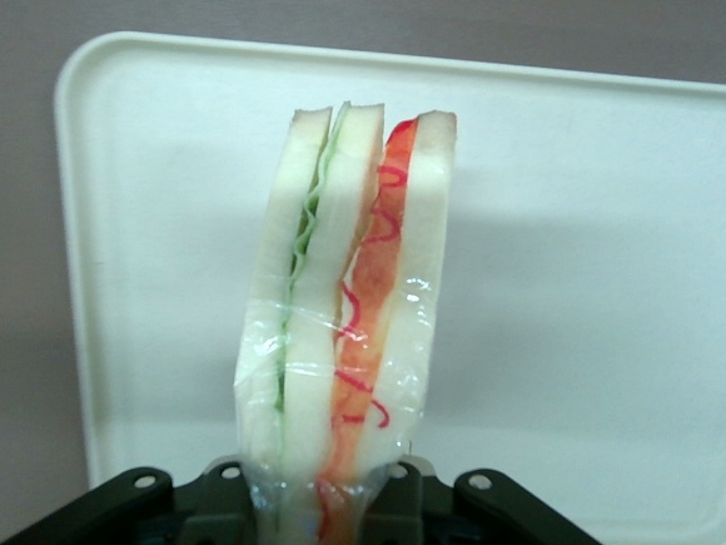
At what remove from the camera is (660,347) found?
0.260 metres

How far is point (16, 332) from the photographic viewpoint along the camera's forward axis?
24.9cm

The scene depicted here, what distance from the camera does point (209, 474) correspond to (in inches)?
4.56

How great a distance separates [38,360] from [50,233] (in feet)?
0.227

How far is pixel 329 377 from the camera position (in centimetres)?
11.2

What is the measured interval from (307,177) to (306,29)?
0.410 ft

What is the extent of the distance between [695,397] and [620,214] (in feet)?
0.388

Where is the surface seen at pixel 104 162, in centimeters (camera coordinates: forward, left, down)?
(22.6, 12.0, -5.1)

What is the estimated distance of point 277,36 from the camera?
0.710ft

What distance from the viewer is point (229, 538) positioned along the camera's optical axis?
0.088 m

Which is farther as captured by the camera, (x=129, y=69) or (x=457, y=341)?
(x=457, y=341)

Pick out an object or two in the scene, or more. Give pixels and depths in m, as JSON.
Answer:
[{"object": "sandwich", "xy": [346, 333], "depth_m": 0.115}]

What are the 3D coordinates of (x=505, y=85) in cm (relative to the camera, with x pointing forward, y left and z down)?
(22.3, -6.5, -8.6)

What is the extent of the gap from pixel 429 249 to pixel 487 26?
0.493ft

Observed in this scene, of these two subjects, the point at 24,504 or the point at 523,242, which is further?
the point at 24,504

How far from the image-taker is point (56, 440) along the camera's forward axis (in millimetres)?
266

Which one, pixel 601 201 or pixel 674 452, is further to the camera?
pixel 674 452

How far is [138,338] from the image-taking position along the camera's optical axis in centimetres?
24.9
